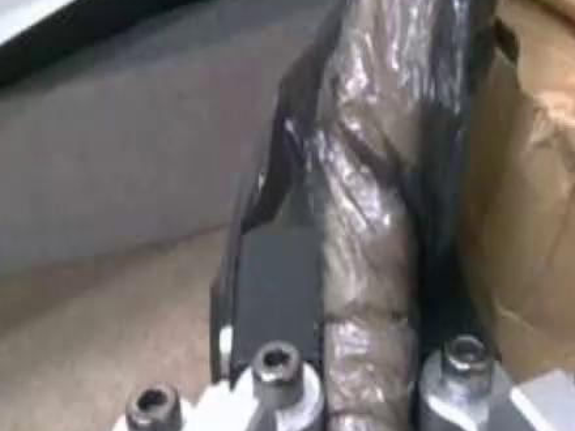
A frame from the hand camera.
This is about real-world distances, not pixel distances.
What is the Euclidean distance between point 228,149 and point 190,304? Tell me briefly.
Roughly 12.5 centimetres in a straight line.
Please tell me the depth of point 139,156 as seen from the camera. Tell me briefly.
Approximately 59.7 centimetres.
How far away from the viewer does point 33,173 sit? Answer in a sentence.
It's about 58.3 centimetres away.
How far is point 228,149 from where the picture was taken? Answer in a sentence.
The depth is 60.6 centimetres.
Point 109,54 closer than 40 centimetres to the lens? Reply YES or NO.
NO
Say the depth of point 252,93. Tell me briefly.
Looks like 57.2 centimetres.
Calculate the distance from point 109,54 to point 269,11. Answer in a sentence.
I get 13.8 centimetres.
